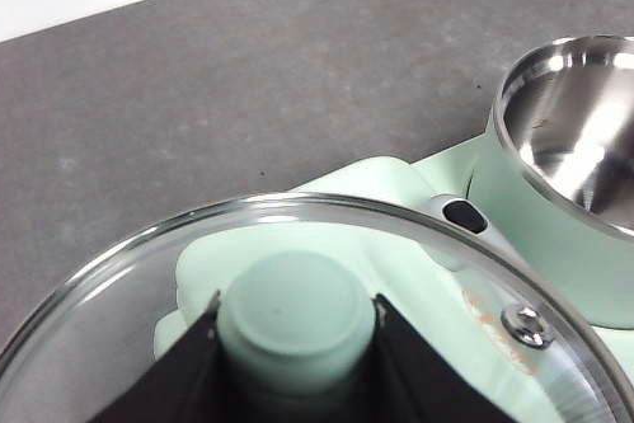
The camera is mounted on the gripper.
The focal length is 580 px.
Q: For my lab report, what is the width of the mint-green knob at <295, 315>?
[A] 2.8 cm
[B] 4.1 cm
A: [A]
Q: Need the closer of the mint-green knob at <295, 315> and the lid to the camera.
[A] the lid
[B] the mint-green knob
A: [B]
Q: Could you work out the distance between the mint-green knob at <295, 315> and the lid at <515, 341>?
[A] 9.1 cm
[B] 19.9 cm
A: [A]
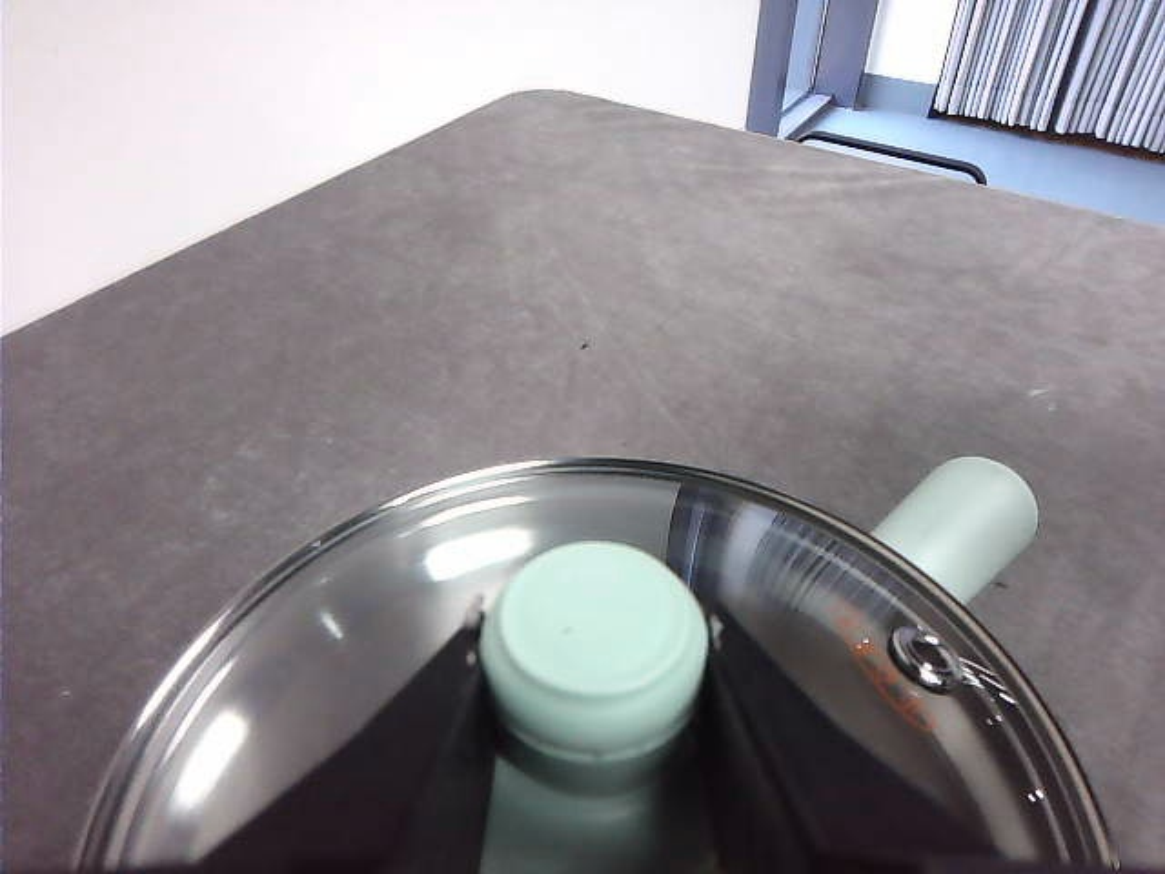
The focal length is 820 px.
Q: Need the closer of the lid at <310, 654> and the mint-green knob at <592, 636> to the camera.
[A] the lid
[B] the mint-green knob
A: [B]
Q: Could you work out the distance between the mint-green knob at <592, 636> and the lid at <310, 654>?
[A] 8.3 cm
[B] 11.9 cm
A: [A]
